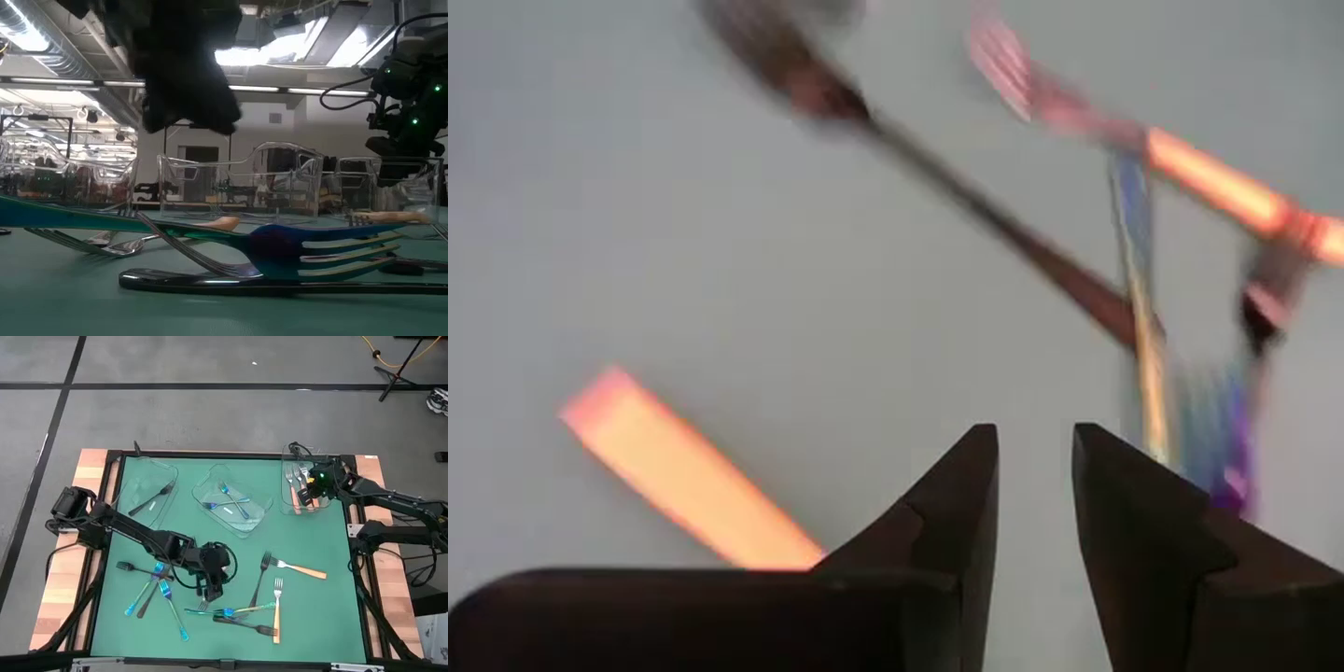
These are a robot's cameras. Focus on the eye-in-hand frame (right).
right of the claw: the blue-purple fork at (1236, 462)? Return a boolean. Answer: true
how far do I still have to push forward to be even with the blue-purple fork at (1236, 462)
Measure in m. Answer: Looks like 0.11 meters.
